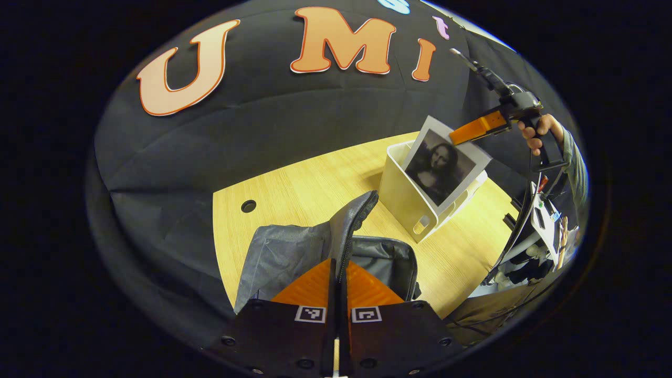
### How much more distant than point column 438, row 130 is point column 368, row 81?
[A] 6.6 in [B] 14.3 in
[A]

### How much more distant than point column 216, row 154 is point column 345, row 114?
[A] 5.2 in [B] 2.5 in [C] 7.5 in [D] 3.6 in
[A]

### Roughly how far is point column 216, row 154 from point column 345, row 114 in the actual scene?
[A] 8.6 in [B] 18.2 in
[B]

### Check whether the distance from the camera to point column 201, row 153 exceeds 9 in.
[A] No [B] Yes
[B]

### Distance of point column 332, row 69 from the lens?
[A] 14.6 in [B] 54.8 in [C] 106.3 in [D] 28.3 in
[A]

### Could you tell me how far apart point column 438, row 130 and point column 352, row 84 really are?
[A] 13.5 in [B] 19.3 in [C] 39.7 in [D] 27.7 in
[A]

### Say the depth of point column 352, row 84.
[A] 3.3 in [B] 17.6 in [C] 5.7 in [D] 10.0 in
[B]

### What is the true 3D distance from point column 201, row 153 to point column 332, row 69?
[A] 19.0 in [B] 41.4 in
[A]

